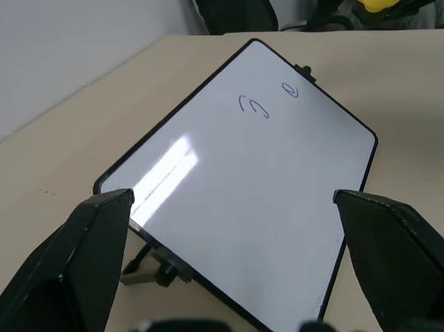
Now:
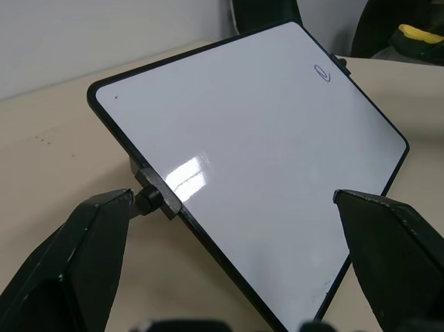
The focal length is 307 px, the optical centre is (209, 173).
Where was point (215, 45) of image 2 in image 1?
[190, 99]
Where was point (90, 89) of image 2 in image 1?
[98, 188]
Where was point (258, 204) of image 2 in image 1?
[255, 244]
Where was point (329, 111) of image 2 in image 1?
[302, 129]
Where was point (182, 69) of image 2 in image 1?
[168, 136]
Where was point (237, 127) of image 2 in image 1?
[225, 176]
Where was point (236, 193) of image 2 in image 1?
[236, 240]
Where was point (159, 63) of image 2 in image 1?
[147, 138]
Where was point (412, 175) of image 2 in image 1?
[383, 168]
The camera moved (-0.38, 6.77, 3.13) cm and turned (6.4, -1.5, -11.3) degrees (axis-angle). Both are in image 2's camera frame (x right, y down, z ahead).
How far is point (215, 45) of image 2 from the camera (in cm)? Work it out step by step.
In image 1: (190, 99)
Lens distortion: small
With the camera's turn undone = (190, 99) rotated by (-6.4, 1.5, 11.3) degrees = (210, 133)
Parallax in y = 133 - 45 = 88 px
Pixels from centre = 133 - 173 = -40 px
Depth = (focal length * move down - pixels from centre * move ahead) / parallax = (307 * 6.77 - (-40) * 3.13) / 88 = (2078.39 - (-125.2)) / 88 = 2203.59 / 88 = 25.0 cm
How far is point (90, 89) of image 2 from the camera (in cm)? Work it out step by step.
In image 1: (98, 188)
Lens distortion: small
With the camera's turn undone = (98, 188) rotated by (-6.4, 1.5, 11.3) degrees = (102, 201)
Parallax in y = 201 - 89 = 112 px
Pixels from centre = 201 - 173 = 28 px
Depth = (focal length * move down - pixels from centre * move ahead) / parallax = (307 * 6.77 - 28 * 3.13) / 112 = (2078.39 - 87.64) / 112 = 1990.75 / 112 = 17.8 cm
